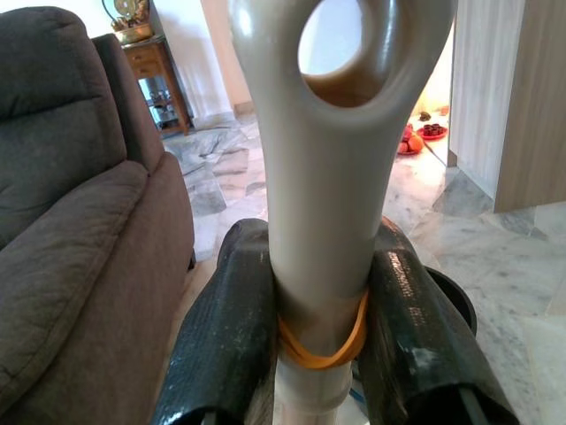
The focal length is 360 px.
### Determine whether pixel x=470, y=189 is positioned farther from the camera than pixel x=504, y=194.
(a) Yes
(b) No
a

### From pixel x=504, y=194, how far is pixel x=123, y=99?
(a) 747 mm
(b) 1283 mm
(c) 2206 mm
(d) 434 mm
b

### Give me the direct distance from pixel x=470, y=189 to pixel x=135, y=155.
(a) 388 mm
(b) 1266 mm
(c) 701 mm
(d) 215 mm
b

### How far does the camera sit from pixel x=123, y=99?
(a) 624 mm
(b) 1012 mm
b

### Roughly how much farther back than pixel x=45, y=349 is pixel x=135, y=155?
(a) 504 mm
(b) 333 mm
a

